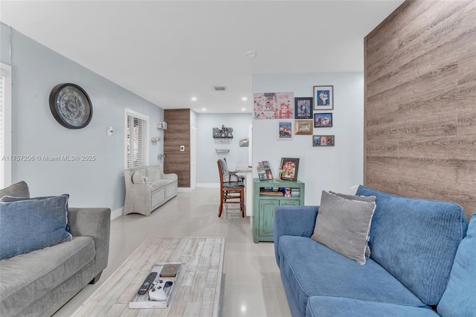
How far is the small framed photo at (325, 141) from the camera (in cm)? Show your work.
Opposite edges: (312, 140), (334, 140)
True size ≈ 35.3 cm
Size in pixels = 334 - 312 = 22 px
Focal length ≈ 210 px
Depth = focal length * true size / size in pixels = 210 * 35.3 / 22 = 337.0 cm
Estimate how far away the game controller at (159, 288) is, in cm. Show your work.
Opposite edges: (149, 299), (172, 281)
True size ≈ 17.0 cm
Size in pixels = sqrt((172 - 149)^2 + (299 - 281)^2) = 29 px
Depth = focal length * true size / size in pixels = 210 * 17.0 / 29 = 123.1 cm
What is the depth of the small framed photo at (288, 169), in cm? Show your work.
Opposite edges: (289, 157), (289, 180)
True size ≈ 35.7 cm
Size in pixels = 180 - 157 = 23 px
Depth = focal length * true size / size in pixels = 210 * 35.7 / 23 = 326.0 cm
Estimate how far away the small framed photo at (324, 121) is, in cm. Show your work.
Opposite edges: (313, 119), (332, 119)
True size ≈ 30.0 cm
Size in pixels = 332 - 313 = 19 px
Depth = focal length * true size / size in pixels = 210 * 30.0 / 19 = 331.6 cm
